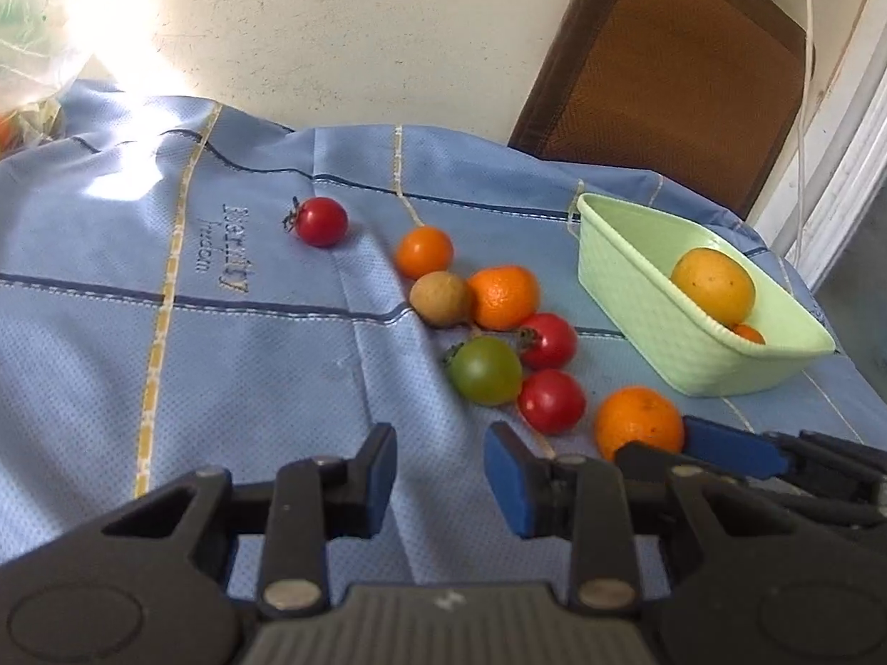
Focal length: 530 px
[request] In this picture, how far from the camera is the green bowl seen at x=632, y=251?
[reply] 28.9 cm
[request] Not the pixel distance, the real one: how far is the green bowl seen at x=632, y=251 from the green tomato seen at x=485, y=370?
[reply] 13.3 cm
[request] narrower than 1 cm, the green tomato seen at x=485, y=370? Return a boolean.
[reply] false
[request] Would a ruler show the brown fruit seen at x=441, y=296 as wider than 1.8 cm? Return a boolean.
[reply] true
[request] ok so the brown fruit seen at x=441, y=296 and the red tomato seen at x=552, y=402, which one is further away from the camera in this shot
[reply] the brown fruit
